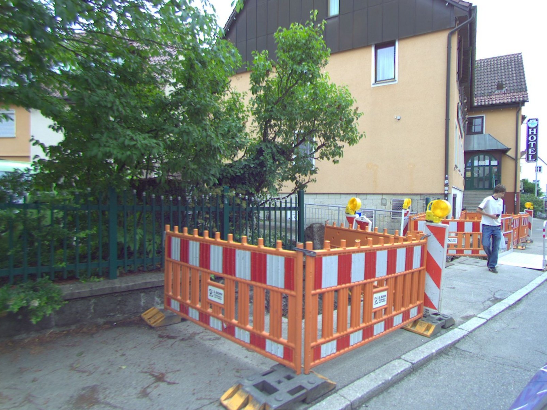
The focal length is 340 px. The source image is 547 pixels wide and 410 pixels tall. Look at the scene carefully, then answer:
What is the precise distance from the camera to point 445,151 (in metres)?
11.4

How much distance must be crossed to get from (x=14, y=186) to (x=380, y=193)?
1039 centimetres

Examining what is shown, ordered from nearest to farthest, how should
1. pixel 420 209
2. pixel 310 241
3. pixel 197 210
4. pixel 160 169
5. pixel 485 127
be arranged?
pixel 160 169 → pixel 197 210 → pixel 310 241 → pixel 420 209 → pixel 485 127

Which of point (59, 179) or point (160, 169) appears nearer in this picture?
point (160, 169)

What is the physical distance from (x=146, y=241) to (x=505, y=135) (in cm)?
2366

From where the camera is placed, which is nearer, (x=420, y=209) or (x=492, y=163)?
(x=420, y=209)

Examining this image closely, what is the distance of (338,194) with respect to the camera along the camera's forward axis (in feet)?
41.6

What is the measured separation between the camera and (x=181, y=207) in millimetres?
4571

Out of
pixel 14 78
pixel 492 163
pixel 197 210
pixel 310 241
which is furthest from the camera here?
pixel 492 163

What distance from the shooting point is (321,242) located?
605cm

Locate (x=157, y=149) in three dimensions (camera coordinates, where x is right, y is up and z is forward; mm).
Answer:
(-1441, 672, 4253)

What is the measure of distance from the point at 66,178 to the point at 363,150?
9.53 metres

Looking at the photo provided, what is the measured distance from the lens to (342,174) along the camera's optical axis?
12520 millimetres

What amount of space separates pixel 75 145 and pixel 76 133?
0.13 m

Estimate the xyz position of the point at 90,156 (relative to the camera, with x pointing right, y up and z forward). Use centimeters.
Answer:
(-187, 48, 349)

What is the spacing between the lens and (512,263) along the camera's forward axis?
27.0ft

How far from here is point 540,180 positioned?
67869mm

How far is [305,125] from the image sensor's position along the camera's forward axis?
5.99 m

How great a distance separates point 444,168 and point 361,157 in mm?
2725

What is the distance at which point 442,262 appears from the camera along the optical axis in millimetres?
8242

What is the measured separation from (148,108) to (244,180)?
2012mm

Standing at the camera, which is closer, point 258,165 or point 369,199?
point 258,165

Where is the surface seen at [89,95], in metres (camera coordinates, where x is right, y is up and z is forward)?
(-1.89, 1.08, 3.52)
